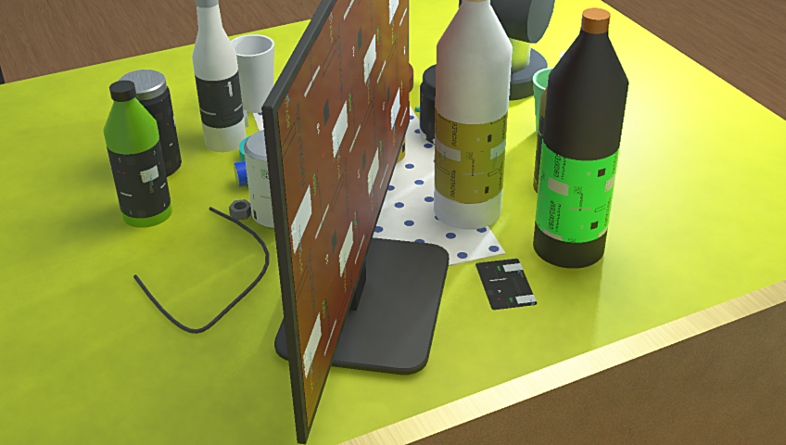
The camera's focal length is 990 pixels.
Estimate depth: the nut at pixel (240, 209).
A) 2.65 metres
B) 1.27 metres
B
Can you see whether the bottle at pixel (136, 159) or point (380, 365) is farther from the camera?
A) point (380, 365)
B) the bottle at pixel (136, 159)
B
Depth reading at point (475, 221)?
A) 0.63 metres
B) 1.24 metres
B
